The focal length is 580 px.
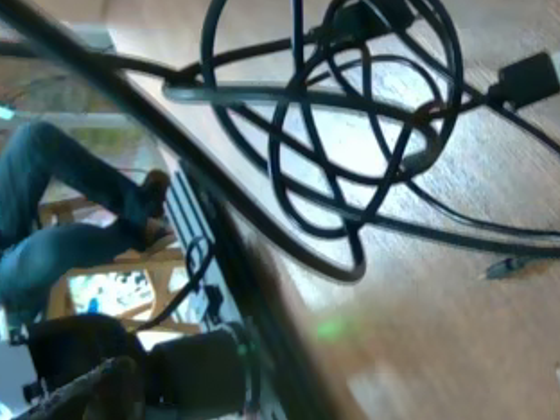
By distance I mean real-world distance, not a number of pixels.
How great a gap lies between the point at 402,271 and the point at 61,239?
61.17 inches

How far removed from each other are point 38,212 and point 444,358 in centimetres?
177.4

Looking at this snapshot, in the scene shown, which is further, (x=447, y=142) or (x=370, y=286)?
(x=370, y=286)

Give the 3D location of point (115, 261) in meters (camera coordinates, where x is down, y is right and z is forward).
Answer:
(0.164, -0.524, 2.018)

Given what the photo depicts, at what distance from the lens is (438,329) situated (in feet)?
1.025

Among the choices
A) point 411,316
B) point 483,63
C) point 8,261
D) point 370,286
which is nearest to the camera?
point 483,63

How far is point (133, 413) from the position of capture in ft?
0.320

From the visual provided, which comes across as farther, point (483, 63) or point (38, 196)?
point (38, 196)

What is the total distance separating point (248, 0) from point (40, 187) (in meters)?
1.550

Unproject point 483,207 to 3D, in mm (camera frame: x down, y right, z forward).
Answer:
(-1, 101, 278)

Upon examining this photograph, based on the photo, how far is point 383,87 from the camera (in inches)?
13.15

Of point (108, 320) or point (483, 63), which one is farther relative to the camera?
point (108, 320)

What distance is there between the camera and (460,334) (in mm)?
298

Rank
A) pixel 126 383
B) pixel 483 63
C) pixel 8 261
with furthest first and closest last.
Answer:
pixel 8 261, pixel 483 63, pixel 126 383

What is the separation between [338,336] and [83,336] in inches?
6.38

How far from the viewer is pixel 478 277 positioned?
285 millimetres

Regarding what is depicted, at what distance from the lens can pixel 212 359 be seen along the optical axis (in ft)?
1.398

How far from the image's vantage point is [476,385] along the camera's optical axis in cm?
29.1

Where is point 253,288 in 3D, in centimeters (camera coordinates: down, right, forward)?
(6.2, -1.9, 47.8)

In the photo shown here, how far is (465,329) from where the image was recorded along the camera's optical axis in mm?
295

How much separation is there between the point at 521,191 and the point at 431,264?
0.239 ft

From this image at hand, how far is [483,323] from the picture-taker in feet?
0.932
